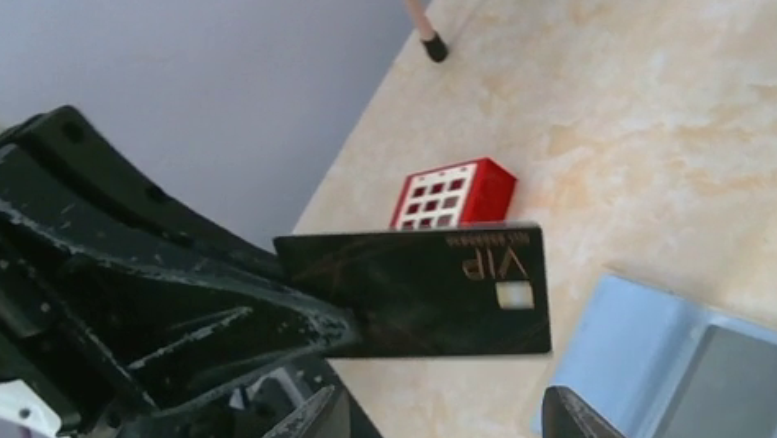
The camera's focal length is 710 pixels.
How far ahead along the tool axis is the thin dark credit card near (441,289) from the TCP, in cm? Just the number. 6.3
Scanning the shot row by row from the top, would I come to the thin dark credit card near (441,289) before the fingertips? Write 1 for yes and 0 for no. 1
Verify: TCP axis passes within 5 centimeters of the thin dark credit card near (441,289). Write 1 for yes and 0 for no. 1
